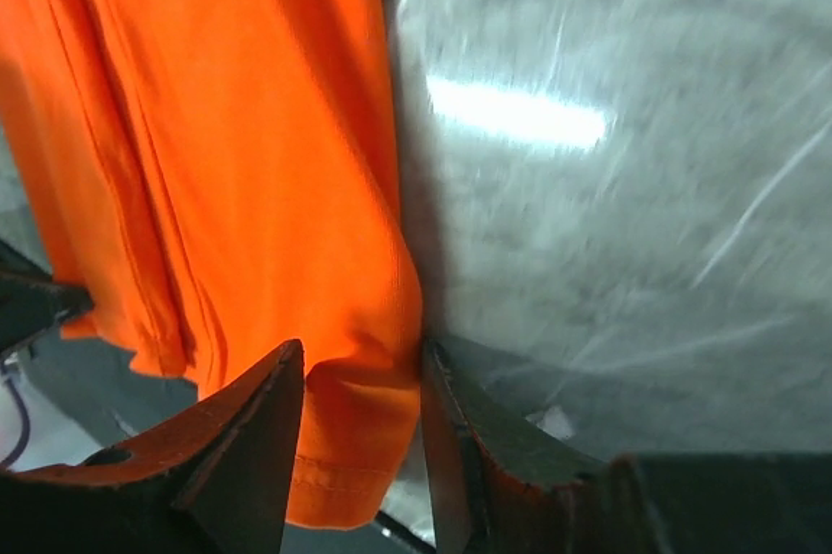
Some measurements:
Report the depth value at the orange cloth located at (191, 95). -> 6.3 in
Say whether the orange cloth located at (191, 95) is left of the gripper. -> yes
